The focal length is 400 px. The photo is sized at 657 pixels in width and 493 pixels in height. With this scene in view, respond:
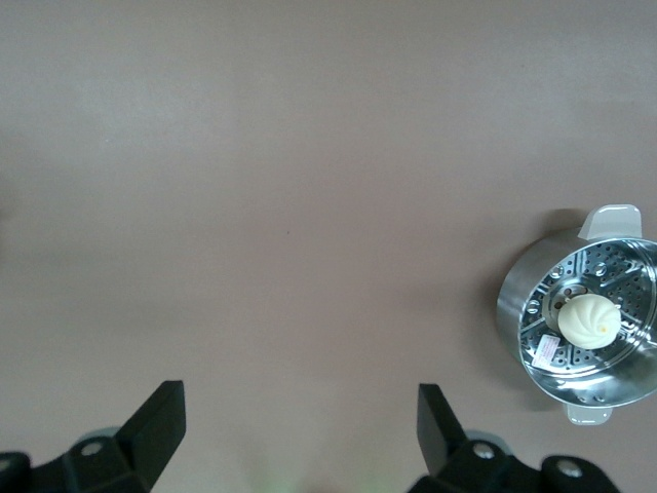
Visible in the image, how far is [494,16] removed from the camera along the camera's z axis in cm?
49.9

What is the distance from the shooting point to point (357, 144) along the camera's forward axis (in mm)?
539

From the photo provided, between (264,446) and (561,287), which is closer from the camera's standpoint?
(561,287)

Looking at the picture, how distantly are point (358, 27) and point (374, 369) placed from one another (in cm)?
48.8

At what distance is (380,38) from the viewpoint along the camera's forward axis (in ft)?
1.660

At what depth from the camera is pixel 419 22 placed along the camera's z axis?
50.1 cm

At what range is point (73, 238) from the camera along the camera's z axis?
0.576m

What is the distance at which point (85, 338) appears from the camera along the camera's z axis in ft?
2.018

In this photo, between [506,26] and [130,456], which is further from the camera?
[506,26]

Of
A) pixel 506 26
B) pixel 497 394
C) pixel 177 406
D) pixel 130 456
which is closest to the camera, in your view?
pixel 130 456

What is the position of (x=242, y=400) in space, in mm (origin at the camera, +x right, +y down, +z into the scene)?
(-143, 246, 640)

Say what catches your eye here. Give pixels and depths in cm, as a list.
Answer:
- steamer [518, 308]: 53.3 cm
- bun [586, 318]: 54.9 cm

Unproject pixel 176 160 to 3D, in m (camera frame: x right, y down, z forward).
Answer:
(-0.214, -0.121, 0.546)

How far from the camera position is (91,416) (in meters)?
0.650

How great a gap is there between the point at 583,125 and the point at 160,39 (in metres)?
0.571

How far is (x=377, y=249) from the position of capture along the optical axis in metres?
0.576

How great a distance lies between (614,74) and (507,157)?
6.58 inches

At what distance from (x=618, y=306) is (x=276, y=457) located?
1.933 ft
